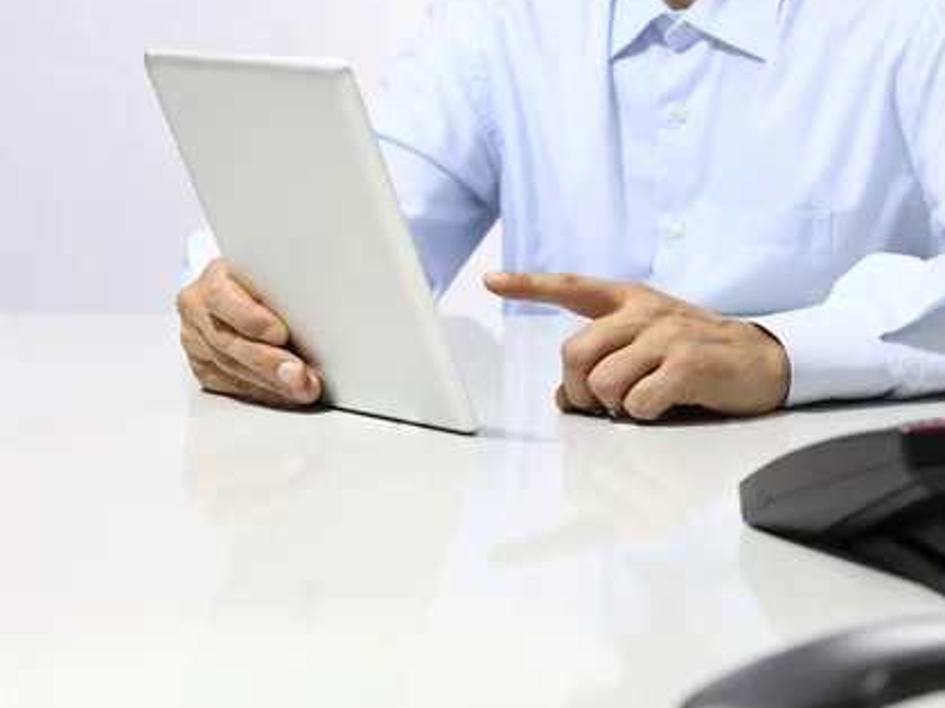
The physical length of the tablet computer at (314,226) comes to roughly 26 centimetres.
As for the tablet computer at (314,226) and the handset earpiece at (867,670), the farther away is the tablet computer.
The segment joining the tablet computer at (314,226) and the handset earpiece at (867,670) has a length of 65 centimetres.
